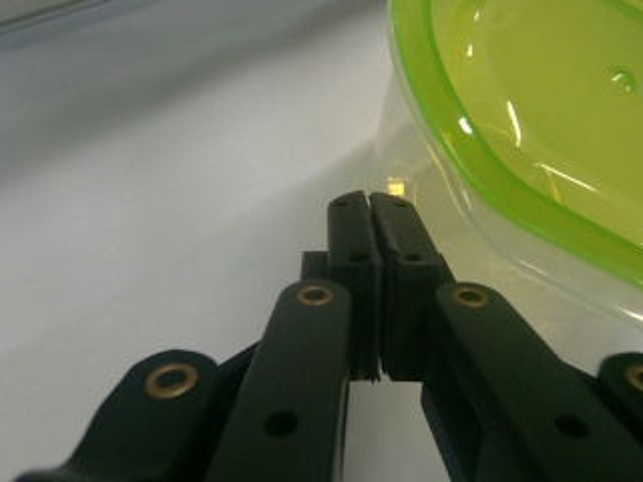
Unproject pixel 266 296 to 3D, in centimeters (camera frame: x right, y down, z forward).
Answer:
(-1.4, 1.4, 11.5)

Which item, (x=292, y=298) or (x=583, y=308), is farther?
(x=583, y=308)

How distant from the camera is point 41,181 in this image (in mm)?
114

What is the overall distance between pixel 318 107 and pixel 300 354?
9.9 centimetres

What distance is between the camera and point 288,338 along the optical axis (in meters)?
0.07

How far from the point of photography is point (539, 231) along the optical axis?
0.12m

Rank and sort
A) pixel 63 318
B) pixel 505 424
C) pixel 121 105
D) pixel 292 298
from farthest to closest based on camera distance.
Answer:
pixel 121 105 → pixel 63 318 → pixel 292 298 → pixel 505 424

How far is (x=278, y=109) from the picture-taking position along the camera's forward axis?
13.9cm

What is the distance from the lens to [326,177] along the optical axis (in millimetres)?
133

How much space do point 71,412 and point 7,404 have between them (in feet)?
0.04

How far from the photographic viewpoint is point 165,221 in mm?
117

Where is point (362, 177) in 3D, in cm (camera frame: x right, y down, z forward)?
(1.3, -2.0, 13.5)

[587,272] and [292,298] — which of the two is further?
[587,272]

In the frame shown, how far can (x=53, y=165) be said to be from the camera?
11.6 cm

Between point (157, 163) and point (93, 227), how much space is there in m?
0.02

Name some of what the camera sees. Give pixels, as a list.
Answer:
- green lid (597, 141)

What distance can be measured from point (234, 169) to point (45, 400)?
0.07 meters

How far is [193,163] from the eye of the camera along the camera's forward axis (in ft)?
0.41
